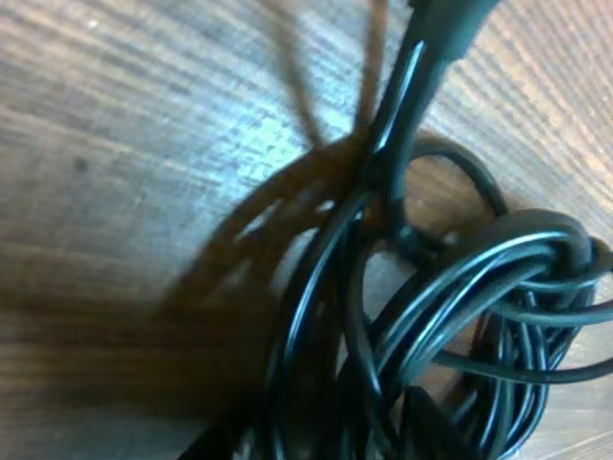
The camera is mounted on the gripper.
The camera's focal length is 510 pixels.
Not the pixel distance, the real one: how far is the surface at (211, 72) from the surface at (150, 55)? 0.008 meters
In this picture, how far from the camera is the surface at (474, 371)? 0.117 meters
Need to know the nearer one: the surface at (211, 72) or the surface at (591, 21). the surface at (211, 72)
Tell me the distance from the viewpoint to the surface at (108, 118). 0.063 meters
What's the range from the camera to the surface at (335, 249)? 0.088 meters
